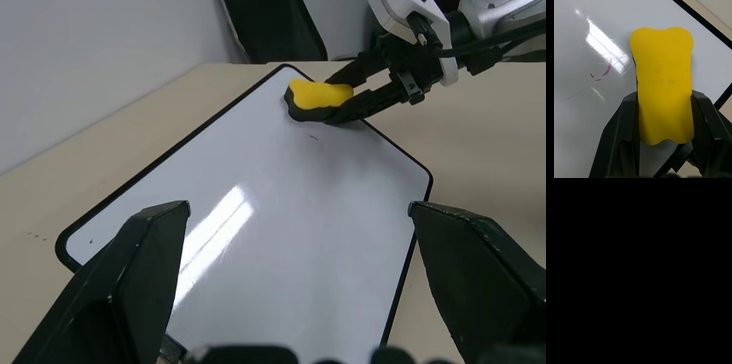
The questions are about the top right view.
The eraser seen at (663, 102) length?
2.5 inches
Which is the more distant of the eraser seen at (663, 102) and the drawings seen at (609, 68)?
The drawings
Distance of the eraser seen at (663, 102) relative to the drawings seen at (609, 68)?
2.0 inches
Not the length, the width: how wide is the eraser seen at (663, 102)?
1.2 inches
